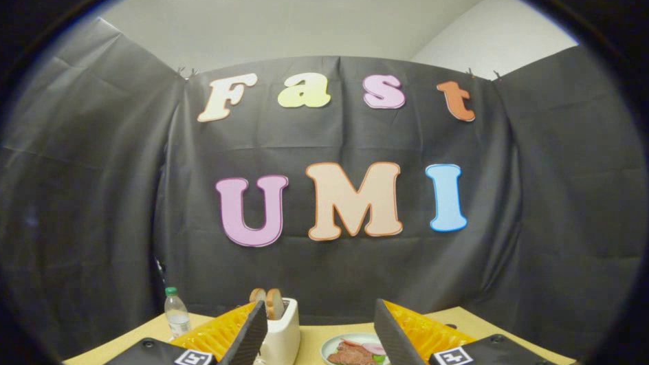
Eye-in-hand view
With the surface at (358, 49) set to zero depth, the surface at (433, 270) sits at -71.3cm.
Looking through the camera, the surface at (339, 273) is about 73.4cm away.
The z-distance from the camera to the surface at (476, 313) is 63.0cm.
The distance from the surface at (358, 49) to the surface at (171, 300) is 192.6cm.
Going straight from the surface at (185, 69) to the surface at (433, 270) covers 203.8cm.
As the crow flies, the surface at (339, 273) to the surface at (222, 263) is 46.1cm.
